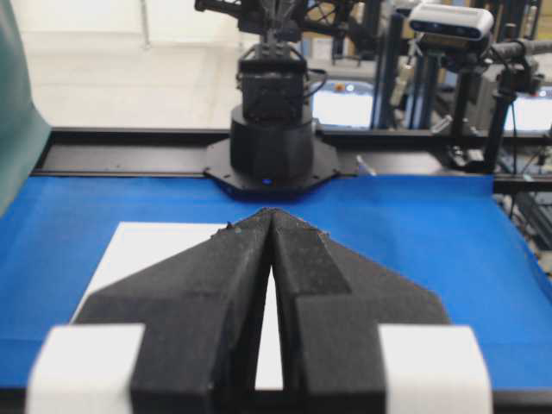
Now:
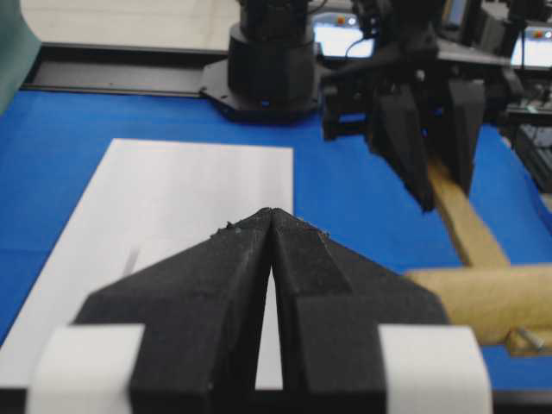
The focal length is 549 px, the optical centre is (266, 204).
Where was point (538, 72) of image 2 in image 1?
[532, 139]
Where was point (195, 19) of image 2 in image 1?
[198, 89]
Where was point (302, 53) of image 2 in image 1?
[301, 132]
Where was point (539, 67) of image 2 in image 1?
[533, 133]
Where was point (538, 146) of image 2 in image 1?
[540, 203]
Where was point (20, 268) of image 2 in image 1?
on the gripper
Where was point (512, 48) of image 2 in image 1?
[504, 117]
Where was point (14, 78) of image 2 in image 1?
[25, 165]
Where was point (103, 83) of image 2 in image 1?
[110, 165]
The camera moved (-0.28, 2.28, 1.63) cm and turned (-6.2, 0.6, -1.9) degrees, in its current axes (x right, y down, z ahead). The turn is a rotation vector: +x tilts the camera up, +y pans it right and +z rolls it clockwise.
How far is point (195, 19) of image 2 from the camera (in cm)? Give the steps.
Match in image 1: (198, 89)
Lens distortion: small
With the camera's turn undone = (198, 89) rotated by (6.2, -0.6, 1.9) degrees = (195, 23)
Disparity in y = 23 - 19 = 4 px, too small to triangulate
Depth: about 384.3 cm
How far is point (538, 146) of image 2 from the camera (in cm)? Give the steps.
Match in image 1: (540, 203)
Lens distortion: small
With the camera's turn undone = (540, 203) rotated by (6.2, -0.6, 1.9) degrees = (535, 153)
Disparity in y = 153 - 146 = 7 px, too small to triangulate
Depth: about 188.7 cm
